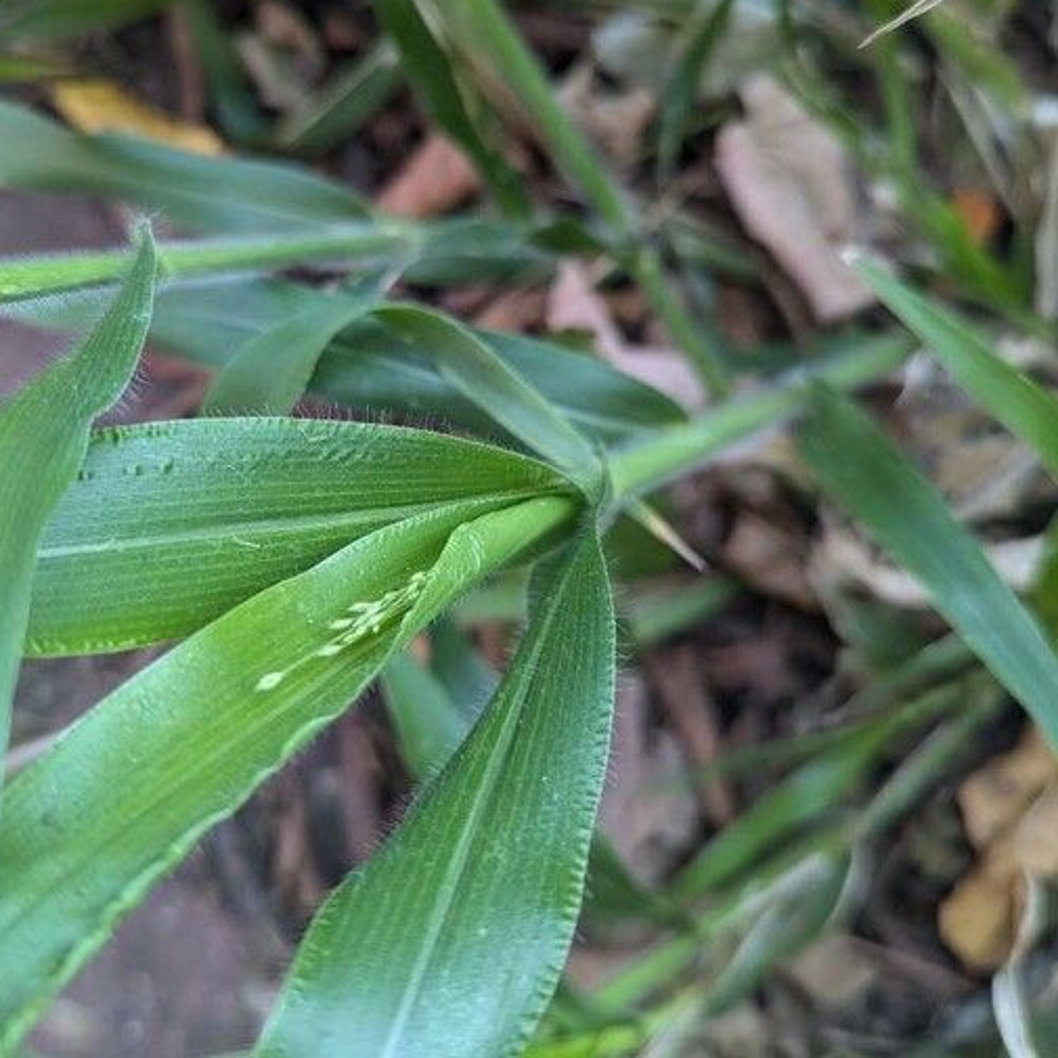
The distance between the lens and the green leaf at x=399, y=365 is 404 mm.
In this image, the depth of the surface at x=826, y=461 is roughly 430 mm.
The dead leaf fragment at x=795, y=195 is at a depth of 550 mm.
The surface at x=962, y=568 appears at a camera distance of 392 mm.
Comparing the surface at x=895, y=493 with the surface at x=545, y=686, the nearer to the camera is the surface at x=545, y=686.
